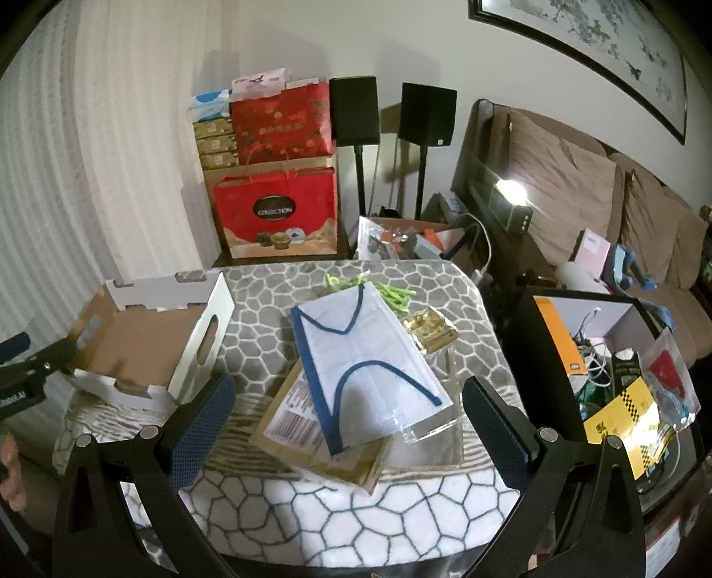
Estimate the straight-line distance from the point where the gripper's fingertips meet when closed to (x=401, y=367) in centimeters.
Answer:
9.9

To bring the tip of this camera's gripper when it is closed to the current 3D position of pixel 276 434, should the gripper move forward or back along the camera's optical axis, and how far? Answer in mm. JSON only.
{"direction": "forward", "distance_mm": 58}

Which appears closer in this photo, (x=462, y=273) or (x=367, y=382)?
(x=367, y=382)

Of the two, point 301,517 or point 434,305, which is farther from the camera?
point 434,305

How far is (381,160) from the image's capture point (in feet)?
3.423

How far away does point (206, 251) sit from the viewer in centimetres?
74.7

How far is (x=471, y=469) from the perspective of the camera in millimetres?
195

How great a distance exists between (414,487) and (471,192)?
0.971 m

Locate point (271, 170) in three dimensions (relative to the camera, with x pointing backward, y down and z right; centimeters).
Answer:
(-69.2, -35.2, -22.0)

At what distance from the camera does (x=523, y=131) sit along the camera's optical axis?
0.672 meters

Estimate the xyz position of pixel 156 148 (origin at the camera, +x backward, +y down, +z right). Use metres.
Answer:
(-0.431, -0.325, -0.428)

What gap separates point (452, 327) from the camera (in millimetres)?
293

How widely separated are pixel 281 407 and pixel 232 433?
2.95 inches

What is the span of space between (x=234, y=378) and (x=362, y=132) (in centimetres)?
74.6

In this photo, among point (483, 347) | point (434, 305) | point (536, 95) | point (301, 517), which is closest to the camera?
point (301, 517)

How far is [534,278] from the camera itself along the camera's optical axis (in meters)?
0.450

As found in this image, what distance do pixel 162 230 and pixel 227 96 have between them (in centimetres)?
42.5

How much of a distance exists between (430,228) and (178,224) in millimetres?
726

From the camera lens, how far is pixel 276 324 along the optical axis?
1.121 feet

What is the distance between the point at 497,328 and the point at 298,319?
47.2 centimetres

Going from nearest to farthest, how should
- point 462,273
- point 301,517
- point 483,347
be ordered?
point 301,517
point 483,347
point 462,273

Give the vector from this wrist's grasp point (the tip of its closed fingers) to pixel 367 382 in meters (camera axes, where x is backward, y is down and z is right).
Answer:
(-0.082, 0.033, 0.013)

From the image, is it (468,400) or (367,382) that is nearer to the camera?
(468,400)

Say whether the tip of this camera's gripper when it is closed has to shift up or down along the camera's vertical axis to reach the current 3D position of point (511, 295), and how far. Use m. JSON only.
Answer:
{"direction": "up", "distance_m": 0.037}

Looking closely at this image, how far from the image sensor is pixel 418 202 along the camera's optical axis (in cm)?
102.2

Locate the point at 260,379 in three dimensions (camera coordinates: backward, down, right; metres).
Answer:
(-0.278, 0.093, -0.097)

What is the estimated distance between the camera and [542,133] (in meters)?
0.657
